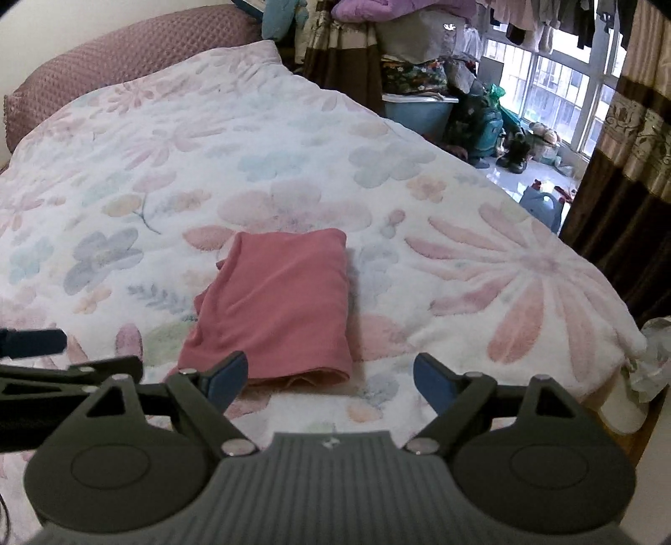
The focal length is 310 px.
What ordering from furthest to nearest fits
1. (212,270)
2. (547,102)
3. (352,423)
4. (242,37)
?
(547,102)
(242,37)
(212,270)
(352,423)

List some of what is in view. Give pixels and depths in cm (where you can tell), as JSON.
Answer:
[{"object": "flowered bed cover", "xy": [482, 268], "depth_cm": 41.4}, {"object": "blue tub", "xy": [424, 111], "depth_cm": 162.2}, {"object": "mauve pillow", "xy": [126, 55], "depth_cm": 120.5}, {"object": "white bag", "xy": [654, 356]}]

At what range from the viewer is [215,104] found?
3.339 feet

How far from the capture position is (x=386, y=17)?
1.08 meters

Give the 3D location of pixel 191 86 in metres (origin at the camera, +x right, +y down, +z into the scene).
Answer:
(-0.694, -0.943, 1.209)

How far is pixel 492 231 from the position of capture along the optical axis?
1.535 feet

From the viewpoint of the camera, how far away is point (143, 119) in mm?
1016

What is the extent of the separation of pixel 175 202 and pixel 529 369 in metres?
0.67

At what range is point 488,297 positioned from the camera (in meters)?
0.37

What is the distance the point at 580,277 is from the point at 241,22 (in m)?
2.07

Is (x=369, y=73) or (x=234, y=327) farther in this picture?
(x=369, y=73)

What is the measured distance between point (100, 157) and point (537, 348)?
125.3cm

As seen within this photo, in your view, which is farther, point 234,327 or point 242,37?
point 242,37

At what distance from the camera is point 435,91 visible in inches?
59.60

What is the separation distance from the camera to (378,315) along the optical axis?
385mm

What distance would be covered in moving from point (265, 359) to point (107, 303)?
0.28m

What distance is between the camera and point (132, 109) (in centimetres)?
115.3

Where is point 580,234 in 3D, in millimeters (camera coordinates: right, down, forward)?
(891, -169, 879)
